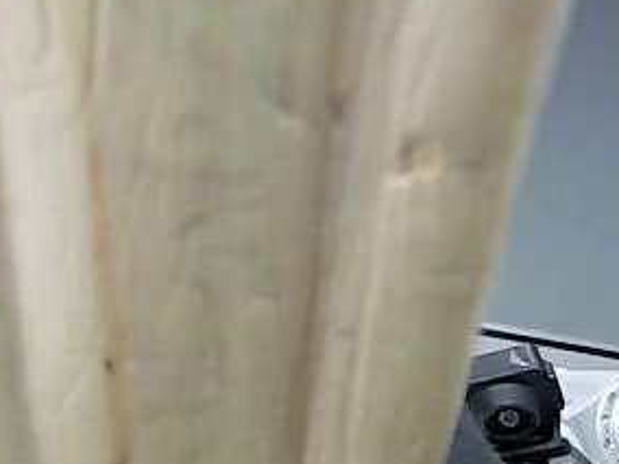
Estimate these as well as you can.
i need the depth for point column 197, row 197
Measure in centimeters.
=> 4.7 centimeters.
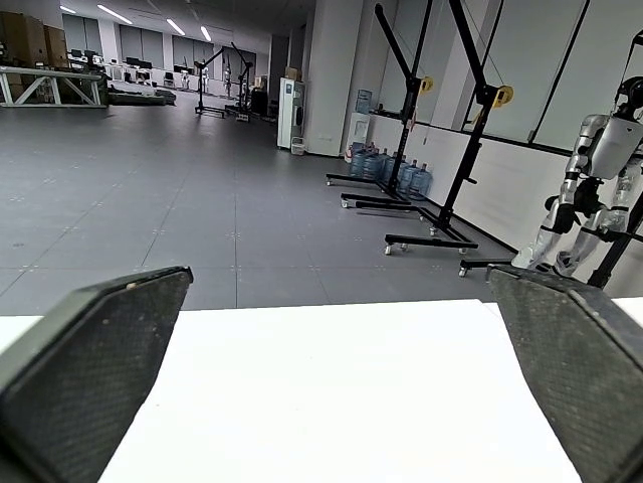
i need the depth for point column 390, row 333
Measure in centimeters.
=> 41.0 centimeters.
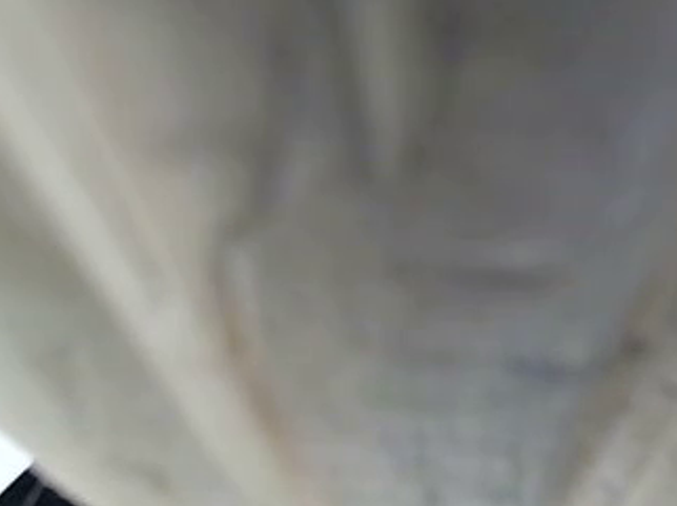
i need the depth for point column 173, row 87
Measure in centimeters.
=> 4.1 centimeters.
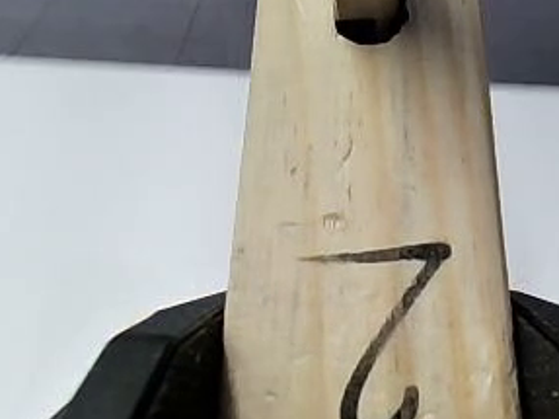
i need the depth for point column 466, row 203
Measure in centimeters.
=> 8.7 centimeters.
